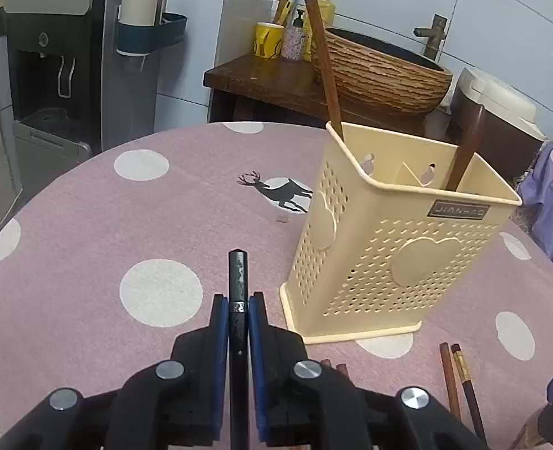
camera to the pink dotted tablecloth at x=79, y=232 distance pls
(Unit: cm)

29.0 cm

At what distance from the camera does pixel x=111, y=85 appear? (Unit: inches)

26.2 in

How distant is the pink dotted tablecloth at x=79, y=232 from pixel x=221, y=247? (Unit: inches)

5.5 in

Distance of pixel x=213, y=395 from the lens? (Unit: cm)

7.6 cm

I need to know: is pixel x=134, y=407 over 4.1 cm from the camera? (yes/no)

yes

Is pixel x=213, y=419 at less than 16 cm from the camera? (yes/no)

yes

